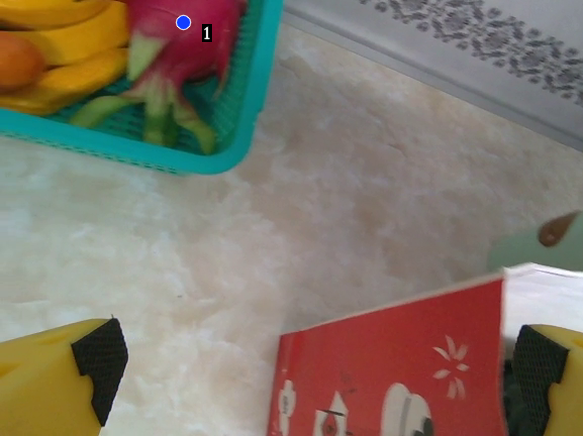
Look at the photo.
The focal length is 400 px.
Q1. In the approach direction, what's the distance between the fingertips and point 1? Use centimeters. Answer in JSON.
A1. {"result_cm": 27.9}

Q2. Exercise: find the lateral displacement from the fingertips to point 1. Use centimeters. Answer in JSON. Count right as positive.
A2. {"right_cm": -11.1}

